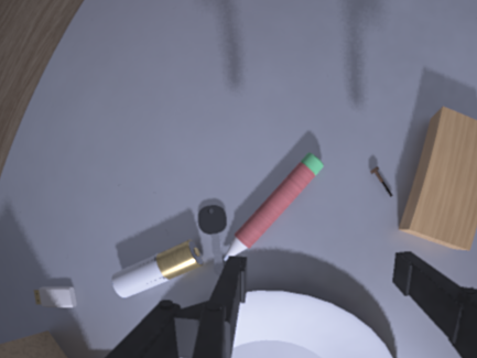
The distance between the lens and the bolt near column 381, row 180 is 0.229 m.
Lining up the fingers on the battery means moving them 0.102 m to the left and 0.030 m down.
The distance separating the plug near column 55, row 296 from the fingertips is 0.238 m.
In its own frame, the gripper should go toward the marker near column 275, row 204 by 0.020 m to the left and 0.017 m up.
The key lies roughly 0.110 m from the fingertips.
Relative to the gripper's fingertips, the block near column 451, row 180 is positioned 0.098 m to the right, 0.034 m up and 0.055 m forward.
